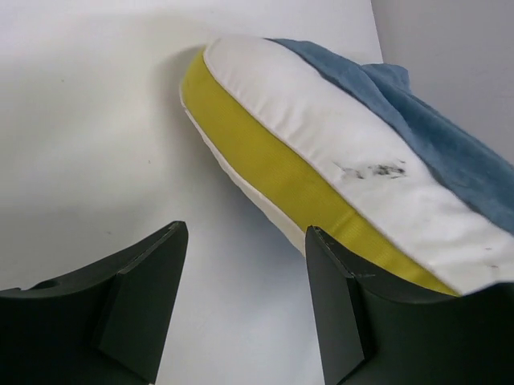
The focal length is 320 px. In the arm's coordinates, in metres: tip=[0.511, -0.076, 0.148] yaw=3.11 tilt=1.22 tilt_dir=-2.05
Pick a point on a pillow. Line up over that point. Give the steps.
Pillow: pixel (291, 138)
Going straight down, the gripper lands at: (117, 231)
Error right in the image ≈ 0.050 m
Error up in the image ≈ 0.060 m
Image right, in the arm's axes = (cos(yaw), sin(yaw)) = (cos(3.11), sin(3.11)) = (-1.000, 0.032)
Image up, in the arm's axes = (-sin(yaw), cos(yaw)) = (-0.032, -1.000)
Move = error right * image right + error up * image up = 0.050 * (-1.000, 0.032) + 0.060 * (-0.032, -1.000) = (-0.052, -0.058) m
Goal = tip + move = (0.511, -0.076) + (-0.052, -0.058) = (0.459, -0.134) m
Length of the move = sqrt((-0.052)^2 + (-0.058)^2) = 0.078 m
Lined up to begin with (within 0.02 m)? 0.078 >= 0.02, so no
